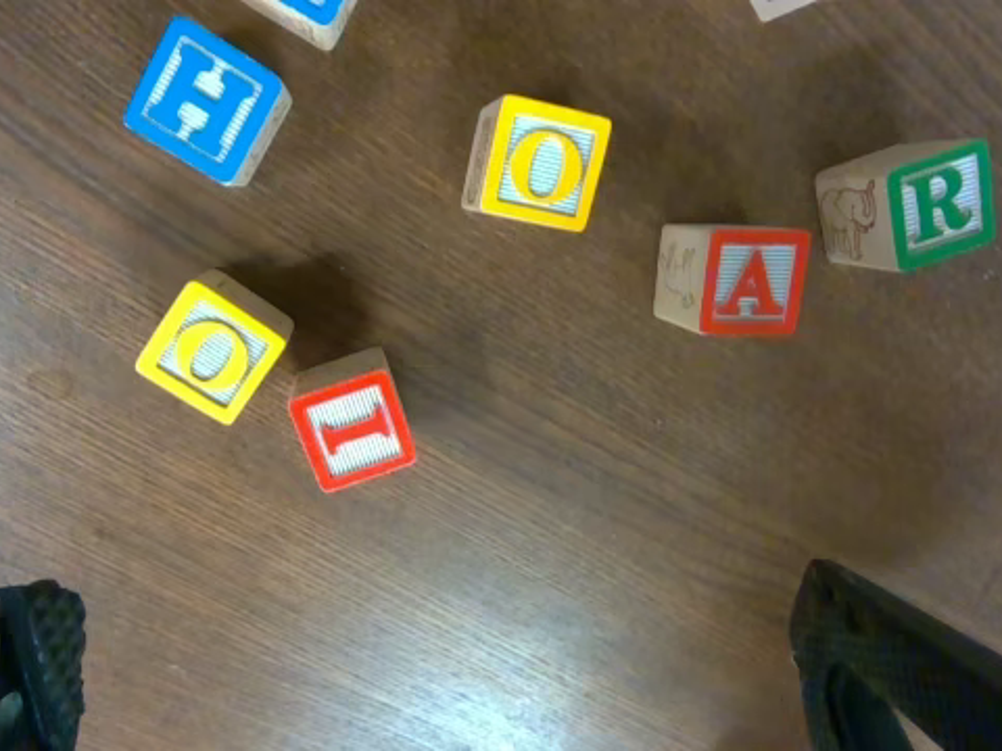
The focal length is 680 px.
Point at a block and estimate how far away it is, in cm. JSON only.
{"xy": [537, 149], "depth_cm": 17.7}
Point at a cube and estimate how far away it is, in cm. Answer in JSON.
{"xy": [909, 197], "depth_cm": 18.8}
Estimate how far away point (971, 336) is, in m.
0.23
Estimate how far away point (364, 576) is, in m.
0.24
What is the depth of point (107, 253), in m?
0.20
